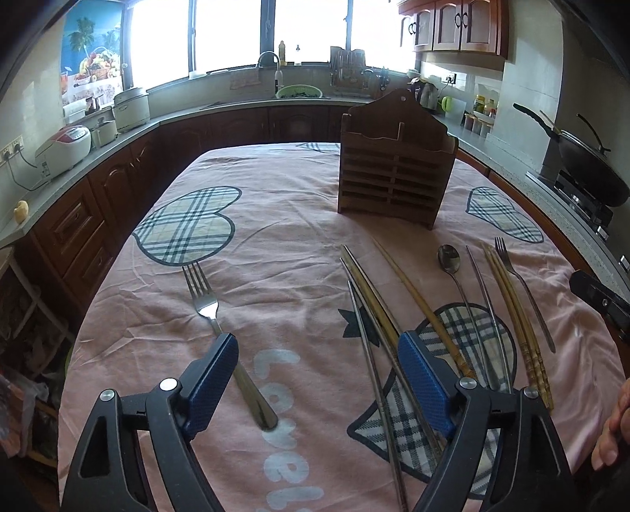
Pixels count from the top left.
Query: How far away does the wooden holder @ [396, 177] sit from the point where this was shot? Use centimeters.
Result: Around 32 centimeters.
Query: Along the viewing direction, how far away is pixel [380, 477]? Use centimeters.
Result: About 13 centimeters from the camera.
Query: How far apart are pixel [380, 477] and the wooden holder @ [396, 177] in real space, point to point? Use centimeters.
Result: My estimate is 35 centimeters.
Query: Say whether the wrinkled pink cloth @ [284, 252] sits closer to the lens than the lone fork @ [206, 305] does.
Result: No
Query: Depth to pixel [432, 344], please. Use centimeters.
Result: That's 21 centimeters.
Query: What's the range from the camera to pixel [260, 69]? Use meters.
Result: I'd say 1.39 meters.
